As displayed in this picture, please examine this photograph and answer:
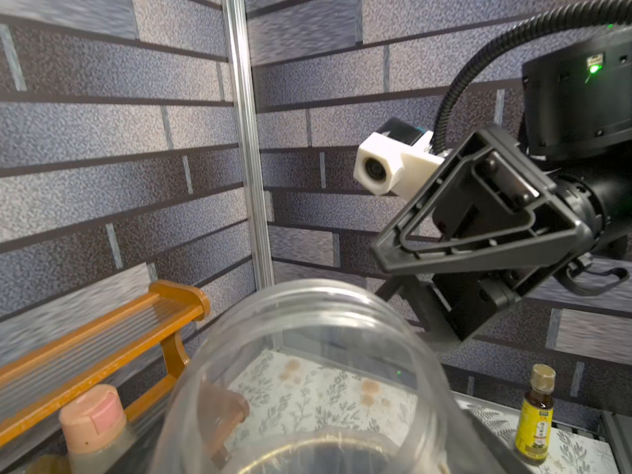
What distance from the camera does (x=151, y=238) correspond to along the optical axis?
1.941 feet

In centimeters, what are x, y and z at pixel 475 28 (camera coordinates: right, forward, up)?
(24.8, 51.3, 30.4)

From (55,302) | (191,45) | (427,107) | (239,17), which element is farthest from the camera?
(239,17)

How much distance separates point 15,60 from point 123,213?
22.5 centimetres

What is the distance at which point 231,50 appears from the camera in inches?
27.81

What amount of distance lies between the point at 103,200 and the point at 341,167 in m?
0.44

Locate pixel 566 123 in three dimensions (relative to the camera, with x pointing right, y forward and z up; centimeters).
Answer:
(14.5, 19.1, 6.2)

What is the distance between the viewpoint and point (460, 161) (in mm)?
160

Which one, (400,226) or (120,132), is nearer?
(400,226)

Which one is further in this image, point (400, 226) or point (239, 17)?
point (239, 17)

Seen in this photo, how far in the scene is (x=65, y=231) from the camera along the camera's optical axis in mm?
468

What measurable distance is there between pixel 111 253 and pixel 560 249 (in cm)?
59.0

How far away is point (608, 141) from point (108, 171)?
59.9 cm

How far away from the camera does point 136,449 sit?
6.7 cm

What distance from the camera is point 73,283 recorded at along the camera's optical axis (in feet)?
1.58

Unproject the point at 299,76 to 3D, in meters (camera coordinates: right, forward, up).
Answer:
(-0.033, 0.676, 0.311)

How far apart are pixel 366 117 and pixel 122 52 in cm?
42.8

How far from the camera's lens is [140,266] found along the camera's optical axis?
1.894 feet

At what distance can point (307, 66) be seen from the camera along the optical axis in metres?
0.66

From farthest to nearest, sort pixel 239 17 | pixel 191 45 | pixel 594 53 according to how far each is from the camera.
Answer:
1. pixel 239 17
2. pixel 191 45
3. pixel 594 53

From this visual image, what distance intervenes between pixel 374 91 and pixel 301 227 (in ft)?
1.06

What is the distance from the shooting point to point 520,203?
0.485ft

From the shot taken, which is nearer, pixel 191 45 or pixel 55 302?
pixel 55 302
